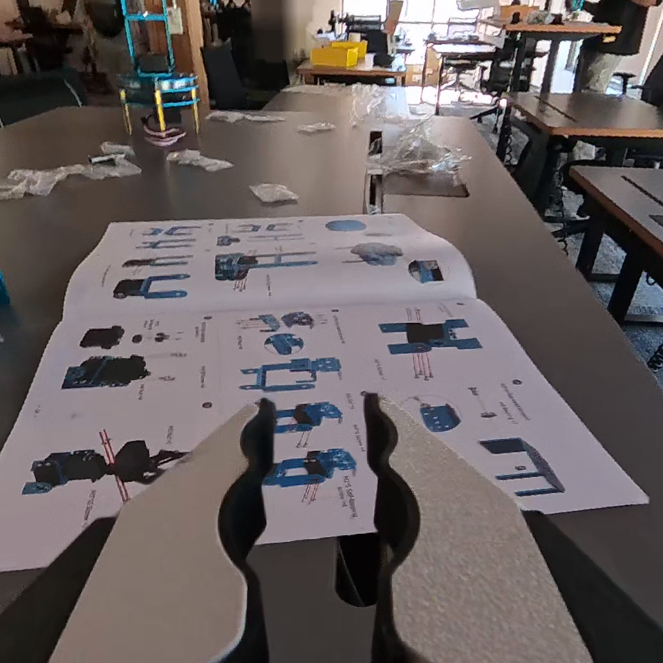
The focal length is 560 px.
Query: How far is it from the surface at (625, 656) over to the surface at (661, 201)? Tell me briefly.
Result: The distance is about 241.9cm.
Query: How far into the scene is the surface at (198, 525), counting from the camera? Tell me briefly.
Result: About 8.7cm from the camera.
Query: is the surface at (661, 201) nearer to camera compared to the surface at (640, 655)
Reply YES or NO.
Result: NO
Query: Calculate the distance from the surface at (83, 516) to the surface at (640, 655). Tell me briefly.
Result: 21.3cm
Query: which is deeper the surface at (602, 440) or the surface at (83, 516)
Tell me briefly.
Result: I think the surface at (602, 440).
Query: which is deeper the surface at (20, 286) or the surface at (625, 656)
Tell me briefly.
Result: The surface at (20, 286).
Query: How much is the distance from the surface at (198, 525) to the surface at (20, 286)? Tell me briefly.
Result: The distance is about 40.1cm.
